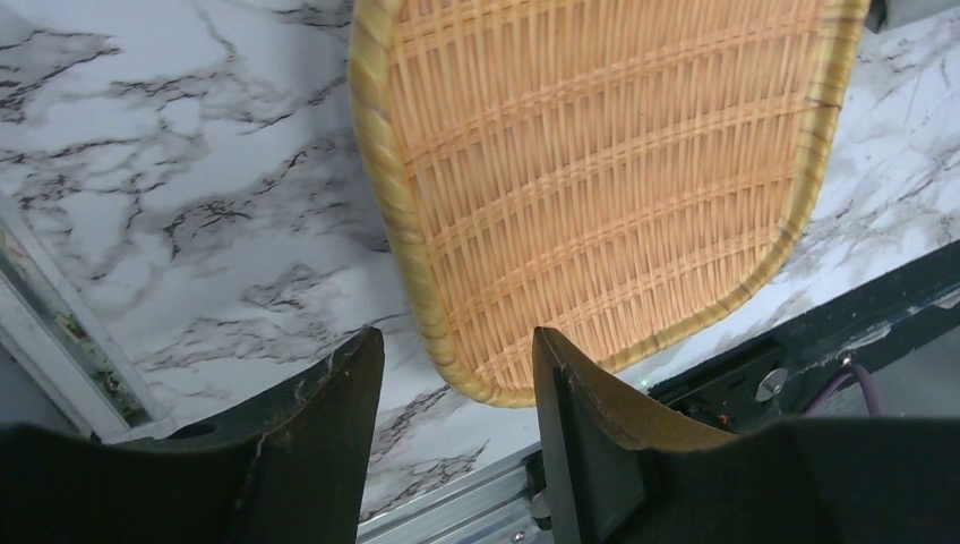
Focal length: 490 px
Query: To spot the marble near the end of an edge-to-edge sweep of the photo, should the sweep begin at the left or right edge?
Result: right
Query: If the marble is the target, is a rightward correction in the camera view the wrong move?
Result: yes
